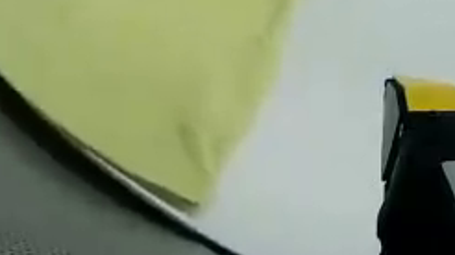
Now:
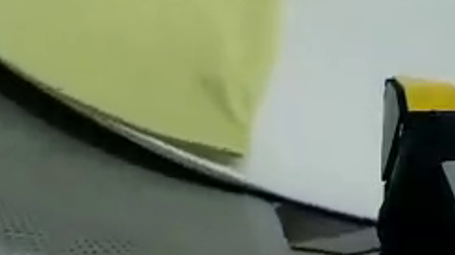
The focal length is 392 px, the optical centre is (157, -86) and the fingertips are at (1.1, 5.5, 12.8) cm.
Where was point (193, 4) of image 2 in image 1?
[189, 50]
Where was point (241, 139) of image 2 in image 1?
[202, 189]
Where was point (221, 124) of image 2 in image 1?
[186, 171]
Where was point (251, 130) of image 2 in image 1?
[216, 181]
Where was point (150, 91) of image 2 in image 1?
[128, 128]
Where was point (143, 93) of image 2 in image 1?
[121, 128]
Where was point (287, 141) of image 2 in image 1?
[250, 199]
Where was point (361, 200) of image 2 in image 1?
out of view
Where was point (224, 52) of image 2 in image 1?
[208, 102]
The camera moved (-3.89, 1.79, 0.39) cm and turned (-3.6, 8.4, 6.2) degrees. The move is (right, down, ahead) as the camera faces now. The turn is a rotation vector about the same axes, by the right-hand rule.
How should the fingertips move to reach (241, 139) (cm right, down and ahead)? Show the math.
Same point in image 1: (202, 189)
Lens distortion: significant, but it mostly cancels in the depth
With the camera's turn undone = (202, 189) rotated by (3.6, -8.4, -6.2) degrees = (170, 148)
Parallax in x = 170 - 241 = -71 px
Pixels from centre = 170 - 157 = 13 px
Depth = (focal length · move right - pixels from centre · move ahead) / parallax = (392 · (-3.89) - 13 · 0.39) / (-71) = (-1524.88 - 5.07) / (-71) = -1529.95 / (-71) = 21.5 cm
Right of the camera ≈ 5.3 cm
Down from the camera ≈ 14.2 cm
Offset = (right, down, depth) - fingertips = (5.3, 14.2, 21.5) - (1.1, 5.5, 12.8) = (4.2, 8.7, 8.7) cm
Between the fingers? no
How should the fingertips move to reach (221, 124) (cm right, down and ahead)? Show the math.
Same point in image 1: (186, 171)
Lens distortion: significant, but it mostly cancels in the depth
With the camera's turn undone = (186, 171) rotated by (3.6, -8.4, -6.2) degrees = (154, 135)
Parallax in x = 154 - 221 = -67 px
Pixels from centre = 154 - 157 = -3 px
Depth = (focal length · move right - pixels from centre · move ahead) / parallax = (392 · (-3.89) - (-3) · 0.39) / (-67) = (-1524.88 - (-1.17)) / (-67) = -1523.71 / (-67) = 22.7 cm
Right of the camera ≈ 4.1 cm
Down from the camera ≈ 13.7 cm
Offset = (right, down, depth) - fingertips = (4.1, 13.7, 22.7) - (1.1, 5.5, 12.8) = (3.0, 8.2, 9.9) cm
Between the fingers? no
